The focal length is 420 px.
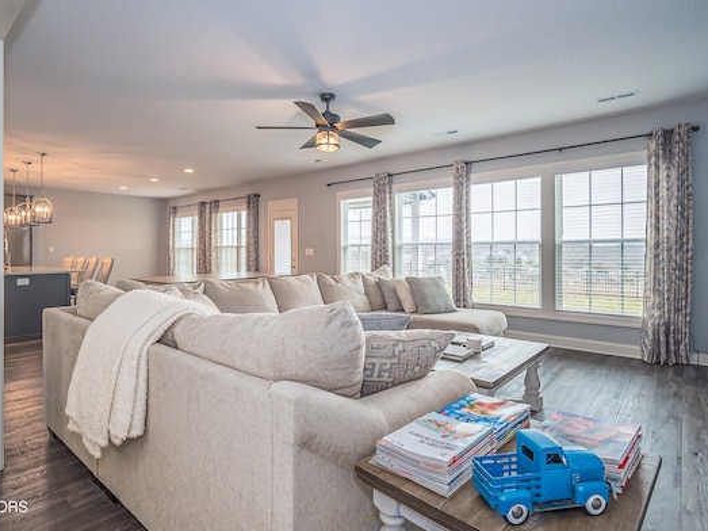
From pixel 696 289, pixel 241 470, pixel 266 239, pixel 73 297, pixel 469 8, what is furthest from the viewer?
pixel 266 239

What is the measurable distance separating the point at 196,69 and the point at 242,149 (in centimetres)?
264

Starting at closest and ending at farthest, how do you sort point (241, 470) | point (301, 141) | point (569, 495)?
point (569, 495)
point (241, 470)
point (301, 141)

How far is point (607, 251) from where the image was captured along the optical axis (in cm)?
479

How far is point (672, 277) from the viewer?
4302 mm

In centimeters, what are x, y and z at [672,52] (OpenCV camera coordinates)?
(245, -165, 324)

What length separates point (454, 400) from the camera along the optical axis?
153cm

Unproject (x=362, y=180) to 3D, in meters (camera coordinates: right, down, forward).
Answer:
(0.13, -1.42, 6.98)

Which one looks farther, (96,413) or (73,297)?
(73,297)

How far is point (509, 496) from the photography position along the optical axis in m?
0.86

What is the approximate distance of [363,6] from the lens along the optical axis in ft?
8.53

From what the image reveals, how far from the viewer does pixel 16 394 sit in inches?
132

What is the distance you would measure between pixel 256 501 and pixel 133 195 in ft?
36.8

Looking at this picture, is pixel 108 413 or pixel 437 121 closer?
pixel 108 413

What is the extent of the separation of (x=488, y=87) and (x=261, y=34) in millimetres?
2156

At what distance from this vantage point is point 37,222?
6.43 m

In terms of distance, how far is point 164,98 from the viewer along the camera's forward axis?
4.06 meters

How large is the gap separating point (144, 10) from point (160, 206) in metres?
9.51

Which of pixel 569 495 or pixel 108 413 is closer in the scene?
pixel 569 495

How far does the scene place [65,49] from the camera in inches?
122

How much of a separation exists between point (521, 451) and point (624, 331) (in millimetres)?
4576

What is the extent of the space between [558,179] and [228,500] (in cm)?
508

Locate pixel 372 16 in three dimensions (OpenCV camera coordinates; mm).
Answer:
(122, -1622, 2718)
